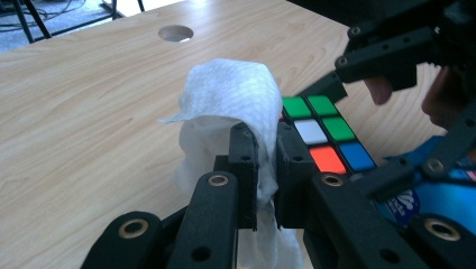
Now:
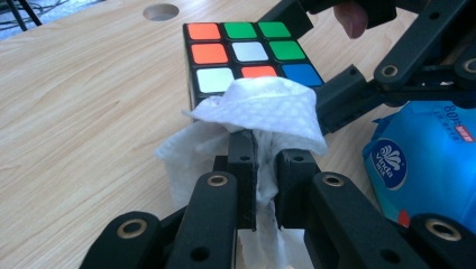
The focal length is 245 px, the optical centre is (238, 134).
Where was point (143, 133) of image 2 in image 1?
[156, 153]
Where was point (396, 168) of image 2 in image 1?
[409, 207]
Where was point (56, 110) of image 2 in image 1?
[69, 122]
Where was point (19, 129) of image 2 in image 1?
[29, 139]
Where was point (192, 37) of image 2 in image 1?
moved
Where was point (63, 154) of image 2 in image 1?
[74, 168]
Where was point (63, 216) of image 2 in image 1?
[71, 235]
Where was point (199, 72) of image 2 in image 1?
moved
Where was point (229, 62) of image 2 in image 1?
moved
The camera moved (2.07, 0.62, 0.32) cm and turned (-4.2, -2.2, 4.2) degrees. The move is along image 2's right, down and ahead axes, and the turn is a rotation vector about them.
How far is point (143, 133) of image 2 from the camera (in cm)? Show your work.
Same point in image 1: (156, 153)
Lens distortion: small
Corrected for the turn = (156, 153) rotated by (4.2, 2.2, -4.2) degrees = (168, 140)
Parallax in x = 168 − 143 = 25 px
Pixels from centre = 168 − 238 = -70 px
Depth = (focal length × move right − pixels from centre × move ahead) ÷ parallax = (245 × 2.07 − (-70) × 0.32) ÷ 25 = (507.15 − (-22.4)) ÷ 25 = 529.55 ÷ 25 = 21.2 cm
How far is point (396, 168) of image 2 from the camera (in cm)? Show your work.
Same point in image 1: (409, 207)
Lens distortion: small
Corrected for the turn = (409, 207) rotated by (4.2, 2.2, -4.2) degrees = (425, 177)
Parallax in x = 425 − 396 = 29 px
Pixels from centre = 425 − 238 = 187 px
Depth = (focal length × move right − pixels from centre × move ahead) ÷ parallax = (245 × 2.07 − 187 × 0.32) ÷ 29 = (507.15 − 59.84) ÷ 29 = 447.31 ÷ 29 = 15.4 cm
